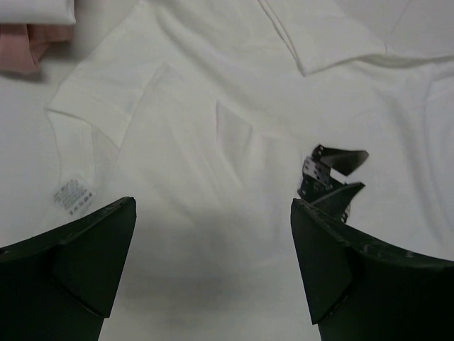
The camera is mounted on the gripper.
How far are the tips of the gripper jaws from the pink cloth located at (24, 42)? 7.0 in
